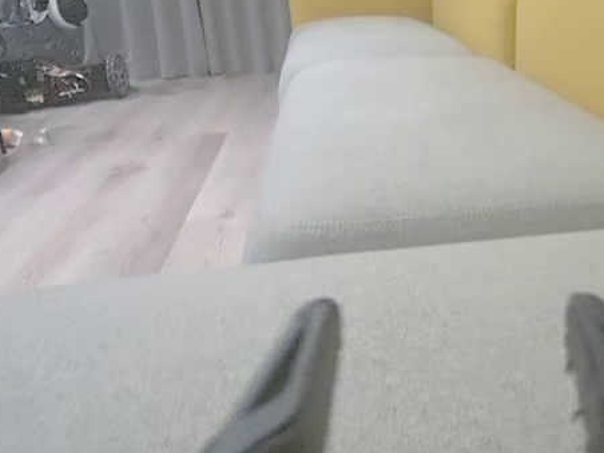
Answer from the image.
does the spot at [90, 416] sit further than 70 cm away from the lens nope
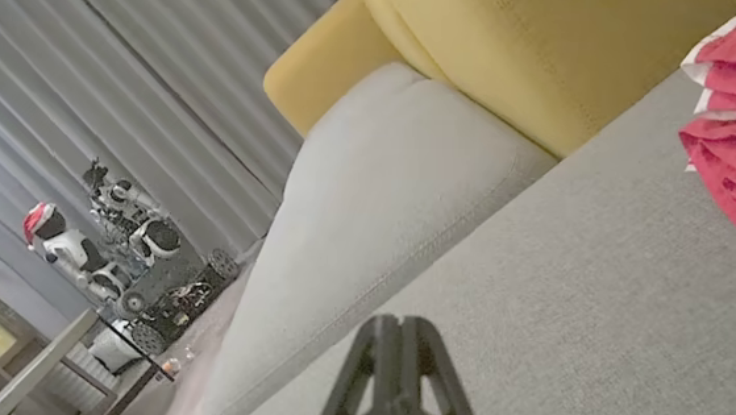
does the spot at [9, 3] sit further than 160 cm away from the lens yep
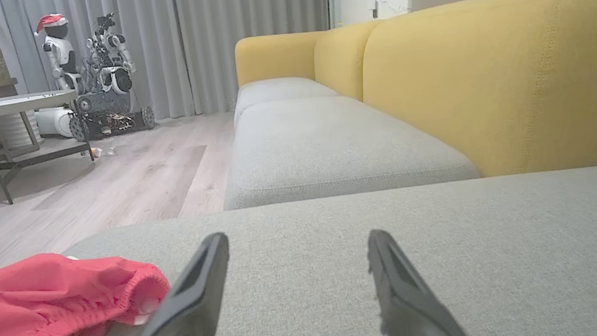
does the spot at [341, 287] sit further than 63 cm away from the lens nope
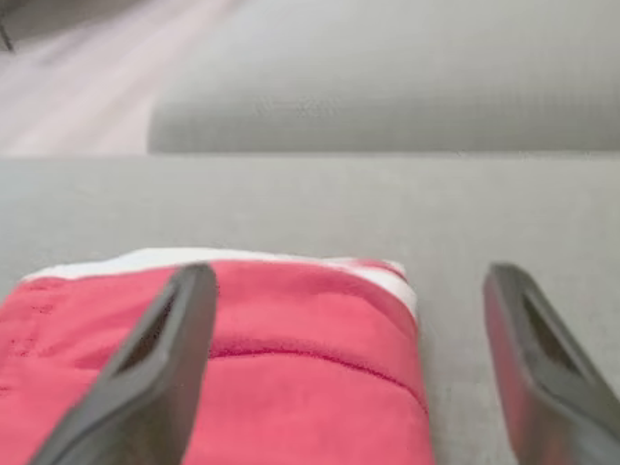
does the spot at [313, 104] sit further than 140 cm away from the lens nope
